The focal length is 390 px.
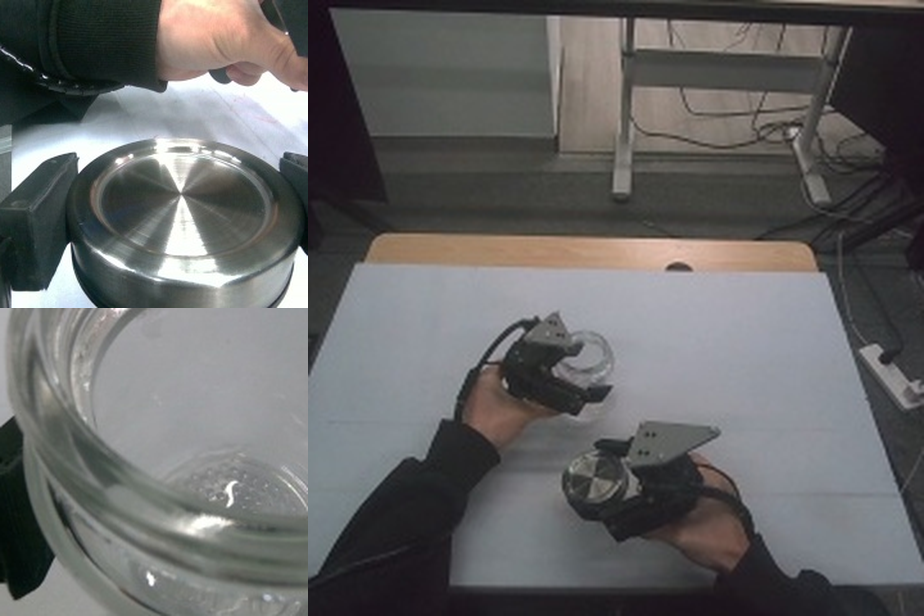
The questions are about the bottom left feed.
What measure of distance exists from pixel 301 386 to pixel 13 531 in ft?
0.481

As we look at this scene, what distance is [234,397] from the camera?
17.9cm

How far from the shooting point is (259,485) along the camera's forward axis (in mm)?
154

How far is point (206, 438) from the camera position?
171 mm

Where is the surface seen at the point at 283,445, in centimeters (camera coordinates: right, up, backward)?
(5.8, 0.7, -16.5)

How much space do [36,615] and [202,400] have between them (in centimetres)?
11.0

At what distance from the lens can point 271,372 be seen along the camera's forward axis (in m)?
0.183

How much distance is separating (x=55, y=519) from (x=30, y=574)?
0.014 m

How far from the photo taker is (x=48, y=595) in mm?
150

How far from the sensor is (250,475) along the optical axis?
0.519 ft

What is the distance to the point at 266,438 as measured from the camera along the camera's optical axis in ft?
0.550

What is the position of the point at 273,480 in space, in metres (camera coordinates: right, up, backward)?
(0.050, -0.008, -0.156)

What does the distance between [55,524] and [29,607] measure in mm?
82

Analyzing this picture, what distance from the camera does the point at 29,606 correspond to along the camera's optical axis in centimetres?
14.9

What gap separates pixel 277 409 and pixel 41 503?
0.126m

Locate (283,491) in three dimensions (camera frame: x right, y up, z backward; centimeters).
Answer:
(5.3, -1.2, -15.2)

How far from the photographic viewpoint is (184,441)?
17.1 centimetres
